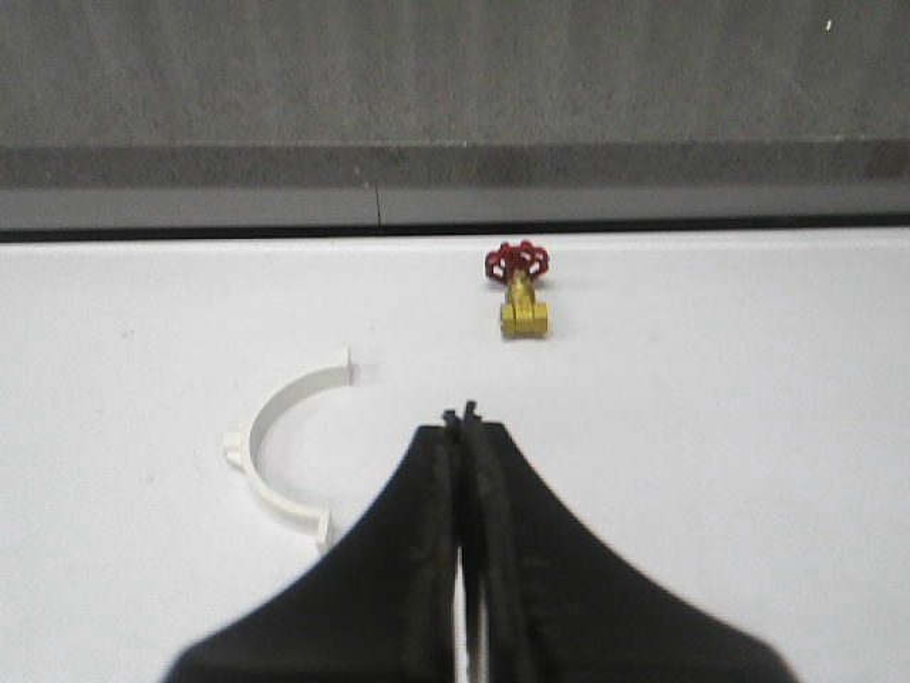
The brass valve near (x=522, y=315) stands 3.7 cm high.
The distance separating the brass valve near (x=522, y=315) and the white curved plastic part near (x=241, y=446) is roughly 21.5 cm.
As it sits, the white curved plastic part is 1.7 cm tall.
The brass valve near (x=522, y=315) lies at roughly 51.4 cm from the camera.
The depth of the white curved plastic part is 43.4 cm.
